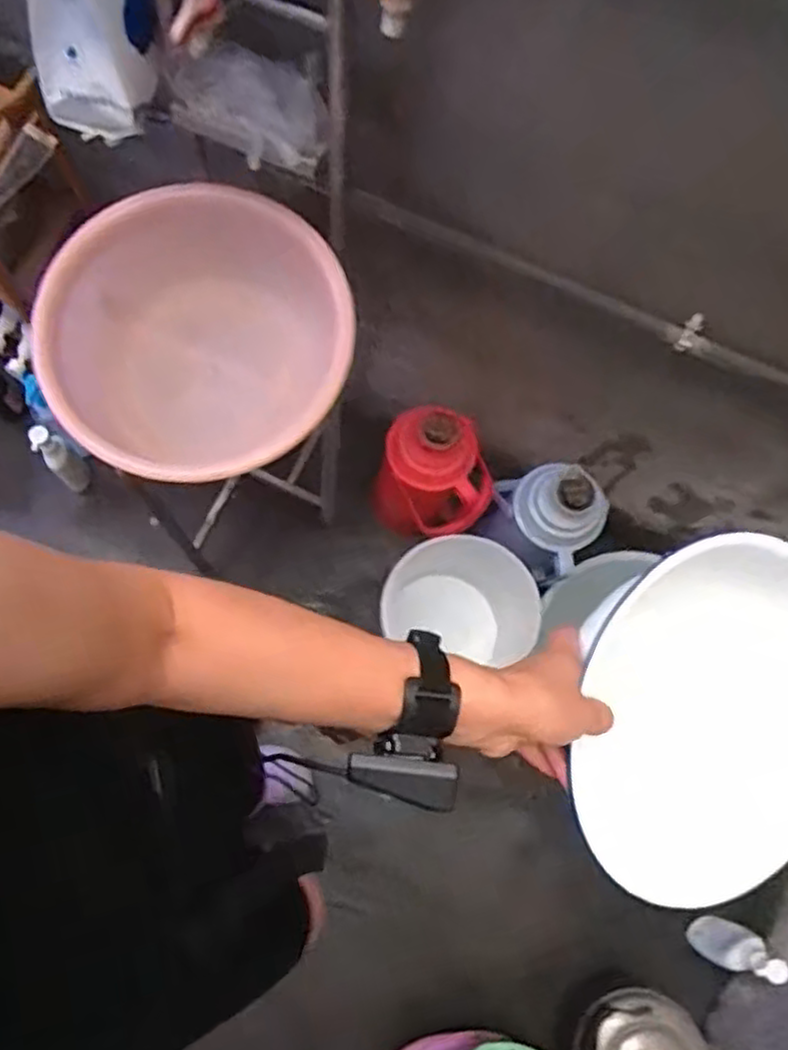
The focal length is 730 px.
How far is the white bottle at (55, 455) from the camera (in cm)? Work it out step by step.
Edge pixels: (29, 427), (89, 488)
True size: about 16.7 cm
Size in the image = sqrt((89 - 29)^2 + (488 - 427)^2) = 86 px
Depth = focal length * true size / size in the image = 730 * 16.7 / 86 = 141.8 cm
